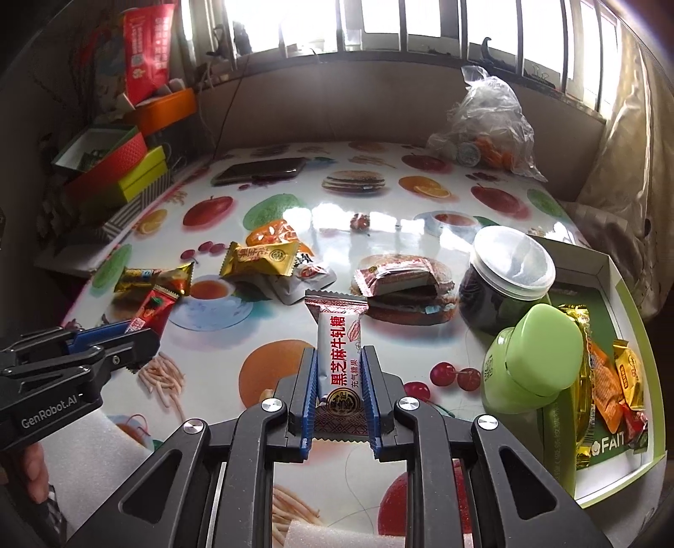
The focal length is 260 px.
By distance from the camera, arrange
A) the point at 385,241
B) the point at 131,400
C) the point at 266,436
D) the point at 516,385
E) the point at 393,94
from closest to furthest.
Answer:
1. the point at 266,436
2. the point at 516,385
3. the point at 131,400
4. the point at 385,241
5. the point at 393,94

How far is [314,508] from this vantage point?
0.366ft

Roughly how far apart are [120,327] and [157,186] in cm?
46.8

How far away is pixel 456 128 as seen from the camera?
0.380 metres

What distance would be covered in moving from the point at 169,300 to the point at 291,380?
0.111 meters

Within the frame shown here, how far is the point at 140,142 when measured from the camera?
1.167ft

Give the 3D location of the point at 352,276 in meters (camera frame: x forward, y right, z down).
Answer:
(0.234, 0.015, -0.009)

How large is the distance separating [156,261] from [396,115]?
21.79 inches

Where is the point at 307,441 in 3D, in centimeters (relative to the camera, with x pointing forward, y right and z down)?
(7.0, -0.9, 4.8)

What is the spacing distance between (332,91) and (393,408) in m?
0.628

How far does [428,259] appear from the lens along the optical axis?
0.242 meters

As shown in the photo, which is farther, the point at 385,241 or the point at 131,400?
the point at 385,241

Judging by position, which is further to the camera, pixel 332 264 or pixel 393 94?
pixel 393 94

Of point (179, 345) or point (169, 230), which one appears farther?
point (169, 230)

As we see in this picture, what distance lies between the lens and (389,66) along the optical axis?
15.99 inches

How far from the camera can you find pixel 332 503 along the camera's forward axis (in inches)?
4.46

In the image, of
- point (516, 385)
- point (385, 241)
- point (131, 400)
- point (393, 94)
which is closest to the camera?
point (516, 385)

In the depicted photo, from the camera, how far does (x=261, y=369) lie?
6.99 inches

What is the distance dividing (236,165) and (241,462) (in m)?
0.529

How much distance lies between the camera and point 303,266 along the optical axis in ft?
0.775

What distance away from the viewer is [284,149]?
51.5cm

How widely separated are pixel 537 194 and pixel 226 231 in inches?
19.98

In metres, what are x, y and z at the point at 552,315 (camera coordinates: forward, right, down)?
(0.110, 0.125, 0.016)
